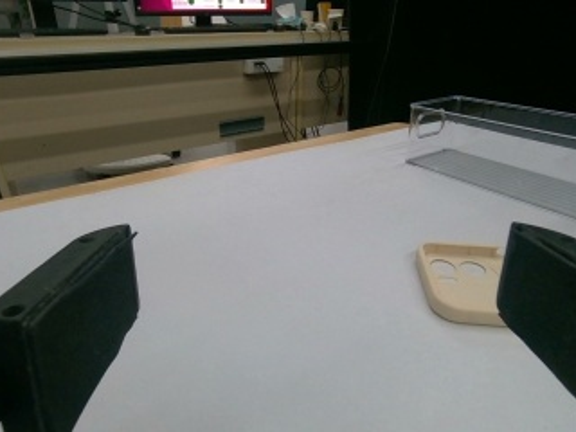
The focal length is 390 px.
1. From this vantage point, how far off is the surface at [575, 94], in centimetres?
111.5 cm
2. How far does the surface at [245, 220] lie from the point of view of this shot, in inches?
14.2 in
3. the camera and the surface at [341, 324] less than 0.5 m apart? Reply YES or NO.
YES
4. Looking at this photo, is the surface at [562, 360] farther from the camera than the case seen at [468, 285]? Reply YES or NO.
NO
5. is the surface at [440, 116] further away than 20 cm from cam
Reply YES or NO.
YES
